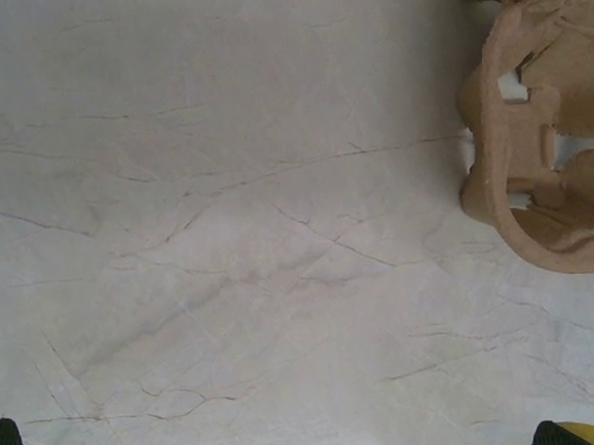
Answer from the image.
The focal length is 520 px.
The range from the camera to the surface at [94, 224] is 18.3 centimetres.
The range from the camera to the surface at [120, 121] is 18.8 centimetres.
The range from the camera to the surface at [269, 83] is 20.8 centimetres.
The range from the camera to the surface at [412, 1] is 23.2 centimetres.
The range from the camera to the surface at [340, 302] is 21.7 centimetres.
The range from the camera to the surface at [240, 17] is 20.4 centimetres.
